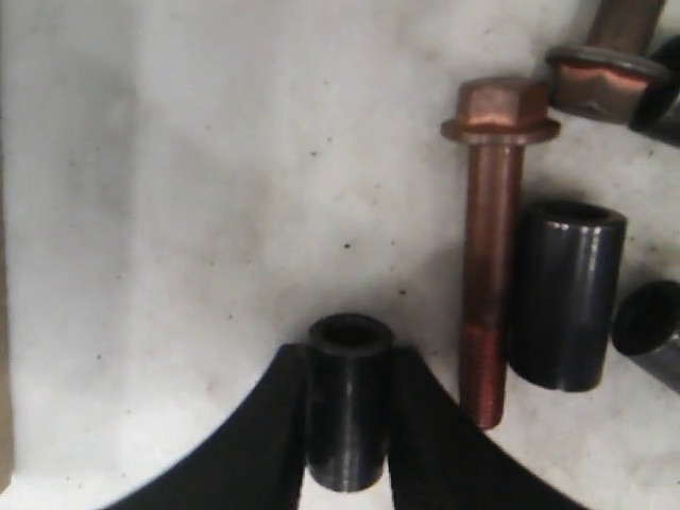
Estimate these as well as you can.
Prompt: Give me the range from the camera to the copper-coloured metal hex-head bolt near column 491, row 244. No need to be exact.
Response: About 98 millimeters

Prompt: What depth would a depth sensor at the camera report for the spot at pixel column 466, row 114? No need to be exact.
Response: About 88 millimeters

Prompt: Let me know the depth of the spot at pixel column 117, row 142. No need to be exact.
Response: About 111 millimeters

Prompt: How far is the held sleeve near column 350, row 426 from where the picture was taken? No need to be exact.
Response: About 103 millimeters

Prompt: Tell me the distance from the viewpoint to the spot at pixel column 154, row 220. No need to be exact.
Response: About 115 millimeters

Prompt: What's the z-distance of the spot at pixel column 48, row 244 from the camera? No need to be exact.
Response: About 120 millimeters

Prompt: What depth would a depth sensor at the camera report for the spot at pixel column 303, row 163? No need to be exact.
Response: About 108 millimeters

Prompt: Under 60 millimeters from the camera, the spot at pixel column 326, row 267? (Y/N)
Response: N

